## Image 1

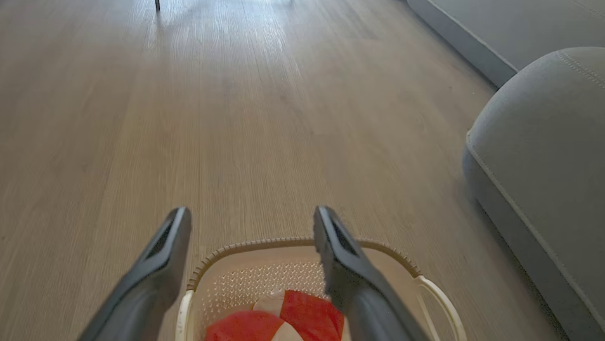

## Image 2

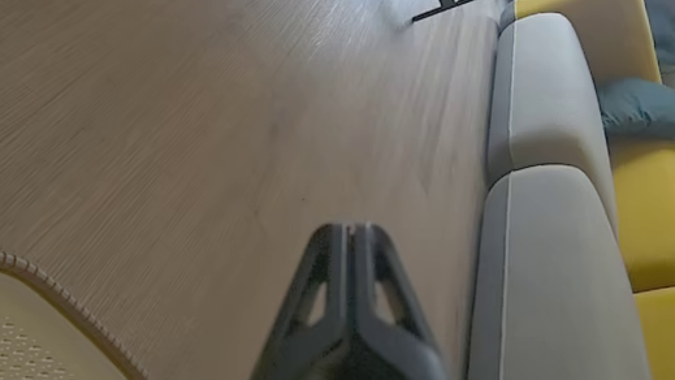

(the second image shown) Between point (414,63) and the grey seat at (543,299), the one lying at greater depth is point (414,63).
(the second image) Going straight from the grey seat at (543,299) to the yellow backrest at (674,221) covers 1000mm.
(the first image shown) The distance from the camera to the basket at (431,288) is 386mm.
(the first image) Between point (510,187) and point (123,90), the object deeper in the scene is point (123,90).
